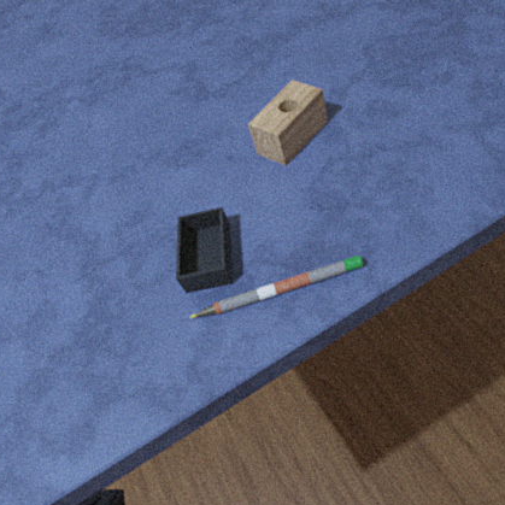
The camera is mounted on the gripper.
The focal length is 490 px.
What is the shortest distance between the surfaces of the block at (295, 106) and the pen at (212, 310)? 12.9 cm
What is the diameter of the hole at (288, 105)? 1.8 cm
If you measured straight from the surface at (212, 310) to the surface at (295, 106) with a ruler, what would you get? 21.4 cm
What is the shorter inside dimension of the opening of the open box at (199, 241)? 3.6 cm
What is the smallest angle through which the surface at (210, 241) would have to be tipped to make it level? 0 degrees
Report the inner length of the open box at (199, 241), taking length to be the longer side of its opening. 6.2 cm
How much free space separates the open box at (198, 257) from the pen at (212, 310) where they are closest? 1.7 cm
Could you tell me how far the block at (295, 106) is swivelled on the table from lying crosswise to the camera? 49 degrees
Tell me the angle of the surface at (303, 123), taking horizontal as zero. 90 degrees
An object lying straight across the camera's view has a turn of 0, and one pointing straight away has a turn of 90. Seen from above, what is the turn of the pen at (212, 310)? 12 degrees
